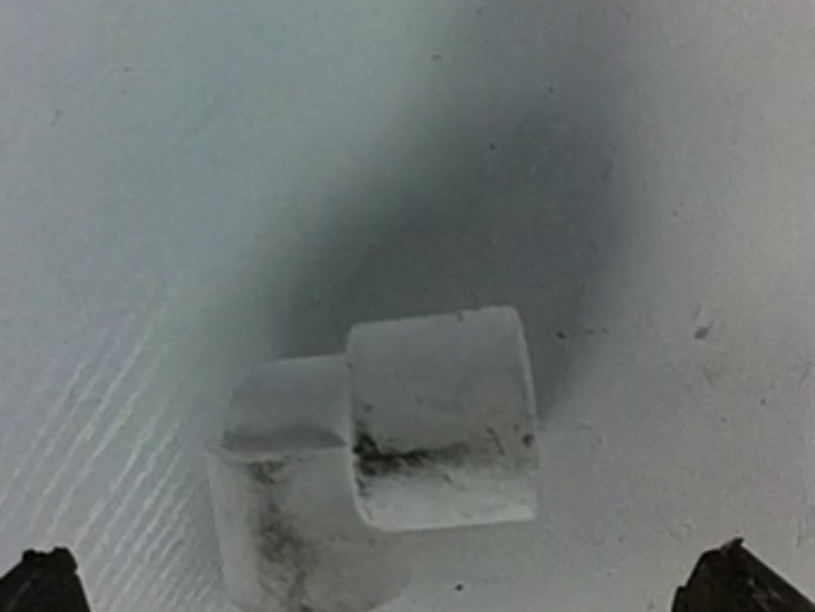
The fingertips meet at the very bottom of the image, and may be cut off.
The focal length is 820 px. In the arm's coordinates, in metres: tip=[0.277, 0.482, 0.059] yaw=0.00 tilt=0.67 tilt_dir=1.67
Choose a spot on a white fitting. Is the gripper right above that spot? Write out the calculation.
White fitting: at (395, 435)
Going straight down, the gripper lands at: (412, 546)
Offset right in the image ≈ -0.002 m
Offset up in the image ≈ 0.020 m
Image right, in the arm's axes = (cos(yaw), sin(yaw)) = (cos(0.00), sin(0.00)) = (1.000, 0.000)
Image up, in the arm's axes = (-sin(yaw), cos(yaw)) = (0.000, 1.000)
Move = offset right · image right + offset up · image up = -0.002 · (1.000, 0.000) + 0.020 · (0.000, 1.000) = (-0.002, 0.020) m
Goal = tip + move = (0.277, 0.482) + (-0.002, 0.020) = (0.275, 0.502) m
Length of the move = √((-0.002)² + 0.020²) = 0.02010 m
Lined up (within 0.02 m)? 0.02010 ≥ 0.02, so no
